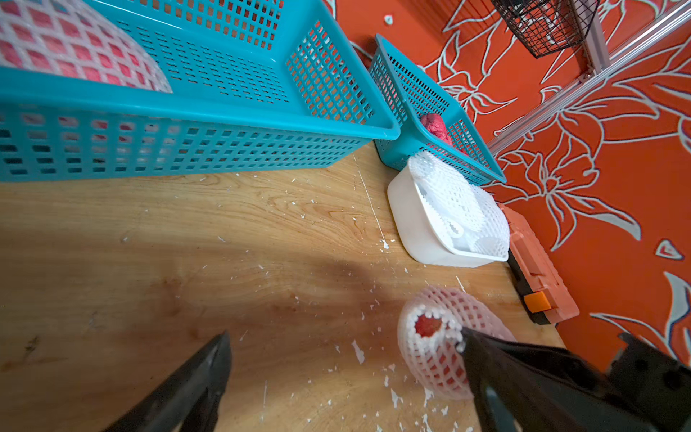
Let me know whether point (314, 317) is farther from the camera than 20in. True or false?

false

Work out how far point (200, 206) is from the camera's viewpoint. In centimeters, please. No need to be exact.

Its depth is about 21cm.

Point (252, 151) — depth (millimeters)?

214mm.

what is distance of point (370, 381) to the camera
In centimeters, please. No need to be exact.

About 23cm.

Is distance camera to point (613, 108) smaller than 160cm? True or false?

true

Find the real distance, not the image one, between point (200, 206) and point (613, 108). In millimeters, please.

They're about 967mm apart.

